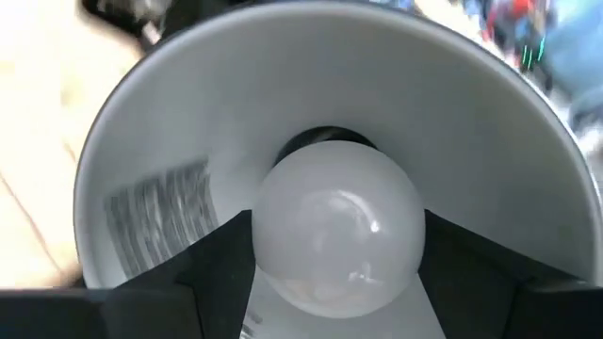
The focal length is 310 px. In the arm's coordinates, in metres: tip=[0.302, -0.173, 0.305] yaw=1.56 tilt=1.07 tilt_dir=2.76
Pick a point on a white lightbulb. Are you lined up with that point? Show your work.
White lightbulb: pixel (337, 226)
Spot straight below the gripper: (336, 221)
Error right in the picture ≈ -0.015 m
Error up in the picture ≈ -0.012 m
Picture right, in the arm's axes = (cos(yaw), sin(yaw)) = (cos(1.56), sin(1.56)) = (0.011, 1.000)
Picture up, in the arm's axes = (-sin(yaw), cos(yaw)) = (-1.000, 0.011)
Move = error right × picture right + error up × picture up = -0.015 × (0.011, 1.000) + (-0.012) × (-1.000, 0.011) = (0.012, -0.015) m
Target = tip + move = (0.302, -0.173) + (0.012, -0.015) = (0.314, -0.188) m
Distance to move = √(0.012² + (-0.015)²) = 0.019 m
Lined up (within 0.02 m)? 0.019 < 0.02, so yes
